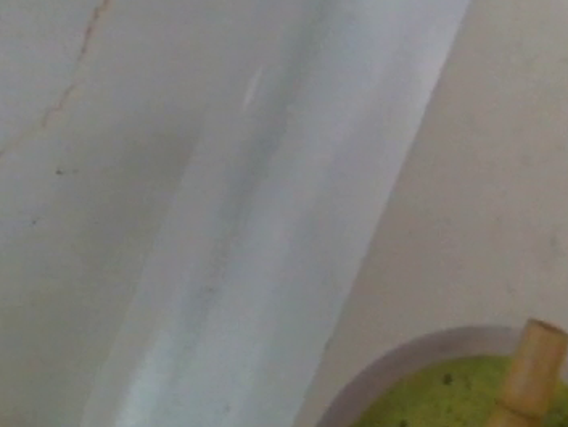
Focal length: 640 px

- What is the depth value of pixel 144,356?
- approximately 10.2 cm
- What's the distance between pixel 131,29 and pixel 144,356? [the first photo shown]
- approximately 5.2 cm
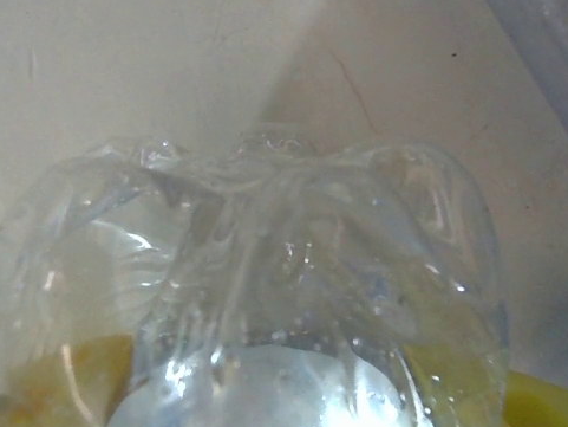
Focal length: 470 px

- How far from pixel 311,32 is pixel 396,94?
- approximately 2.1 cm
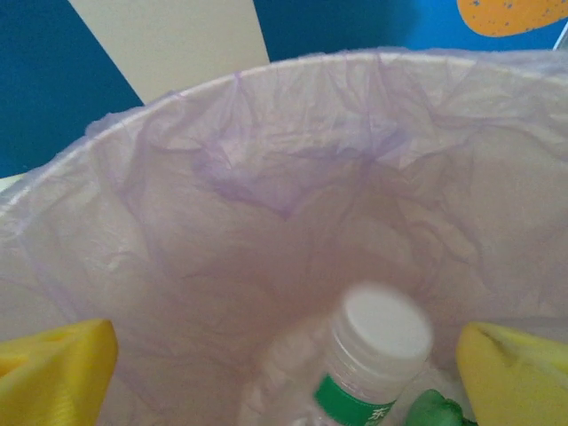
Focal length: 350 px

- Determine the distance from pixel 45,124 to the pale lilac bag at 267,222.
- approximately 28.0 cm
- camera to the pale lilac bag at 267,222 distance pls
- approximately 17.3 cm
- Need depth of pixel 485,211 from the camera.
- approximately 14.5 cm
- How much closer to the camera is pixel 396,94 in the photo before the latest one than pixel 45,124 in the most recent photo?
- 23.5 cm
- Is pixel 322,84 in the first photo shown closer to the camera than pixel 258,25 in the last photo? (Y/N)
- Y
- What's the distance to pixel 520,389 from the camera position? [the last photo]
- approximately 7.1 cm
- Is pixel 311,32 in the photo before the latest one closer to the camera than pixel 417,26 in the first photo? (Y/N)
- Y
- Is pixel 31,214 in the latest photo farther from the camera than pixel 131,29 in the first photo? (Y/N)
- Y
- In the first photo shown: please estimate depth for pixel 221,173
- approximately 10.2 cm
